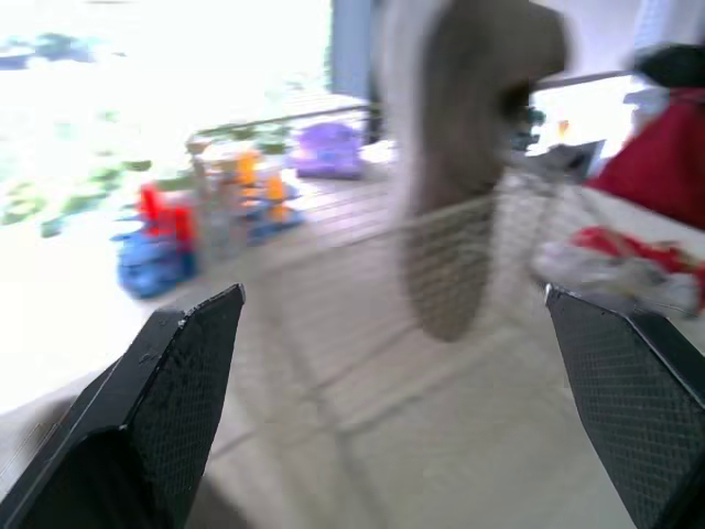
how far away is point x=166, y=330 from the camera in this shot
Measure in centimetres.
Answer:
Roughly 7.2 cm.
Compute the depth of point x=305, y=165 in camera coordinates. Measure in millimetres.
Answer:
That's 681 mm.
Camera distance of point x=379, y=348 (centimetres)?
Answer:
It's roughly 40.3 cm from the lens.
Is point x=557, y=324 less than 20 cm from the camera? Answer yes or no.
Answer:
yes
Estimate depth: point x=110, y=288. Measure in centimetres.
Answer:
The depth is 46.4 cm.
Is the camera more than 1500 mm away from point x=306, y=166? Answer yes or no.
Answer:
no
